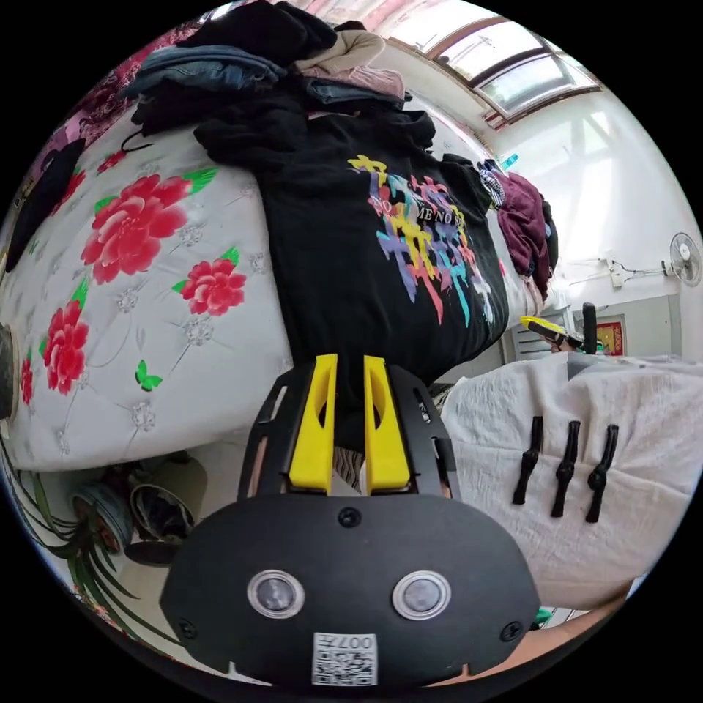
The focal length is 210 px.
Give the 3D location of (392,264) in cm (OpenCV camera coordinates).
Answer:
(6.7, -16.0, 33.4)

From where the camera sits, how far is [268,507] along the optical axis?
0.047 metres

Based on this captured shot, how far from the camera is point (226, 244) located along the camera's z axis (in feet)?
0.772

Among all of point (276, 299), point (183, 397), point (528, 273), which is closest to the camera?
point (183, 397)

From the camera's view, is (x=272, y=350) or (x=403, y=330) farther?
(x=403, y=330)

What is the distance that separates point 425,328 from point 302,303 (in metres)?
0.215

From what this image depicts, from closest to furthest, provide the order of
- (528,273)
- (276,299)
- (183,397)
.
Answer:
(183,397), (276,299), (528,273)

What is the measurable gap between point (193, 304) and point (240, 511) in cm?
26.4

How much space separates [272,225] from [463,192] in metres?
0.642

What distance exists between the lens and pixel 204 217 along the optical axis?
0.219m

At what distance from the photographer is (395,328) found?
320mm

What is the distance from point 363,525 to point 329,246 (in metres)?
0.326

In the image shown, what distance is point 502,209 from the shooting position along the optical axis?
0.720 m

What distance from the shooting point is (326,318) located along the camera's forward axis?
27.7 centimetres

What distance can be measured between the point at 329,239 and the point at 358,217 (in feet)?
0.259

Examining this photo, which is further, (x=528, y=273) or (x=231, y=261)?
(x=528, y=273)

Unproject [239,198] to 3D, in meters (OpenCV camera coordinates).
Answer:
(-0.186, -0.257, 0.243)

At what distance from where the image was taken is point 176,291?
7.95 inches

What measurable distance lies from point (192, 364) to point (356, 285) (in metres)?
0.248

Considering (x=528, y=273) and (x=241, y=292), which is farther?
(x=528, y=273)

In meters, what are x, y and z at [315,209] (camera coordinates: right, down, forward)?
(-0.062, -0.237, 0.280)

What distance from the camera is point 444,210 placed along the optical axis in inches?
16.29

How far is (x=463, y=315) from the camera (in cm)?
41.2
